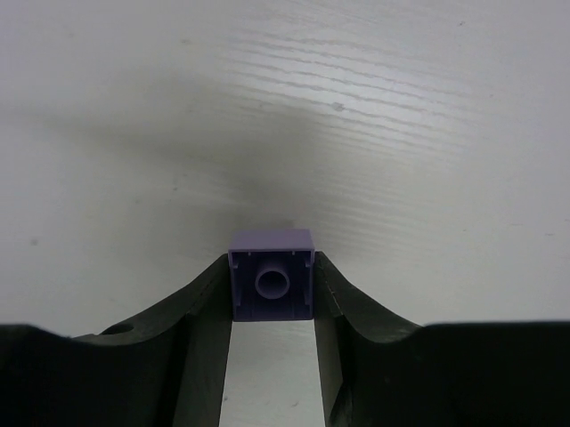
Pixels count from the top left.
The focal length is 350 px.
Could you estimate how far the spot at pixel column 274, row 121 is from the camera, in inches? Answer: 6.0 inches
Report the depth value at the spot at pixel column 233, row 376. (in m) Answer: 0.184 metres
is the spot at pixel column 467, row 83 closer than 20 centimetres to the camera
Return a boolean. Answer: true
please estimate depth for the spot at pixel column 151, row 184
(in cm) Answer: 15.9 centimetres
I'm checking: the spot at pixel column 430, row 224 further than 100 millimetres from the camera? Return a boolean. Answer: true
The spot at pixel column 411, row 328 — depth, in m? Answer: 0.069 metres
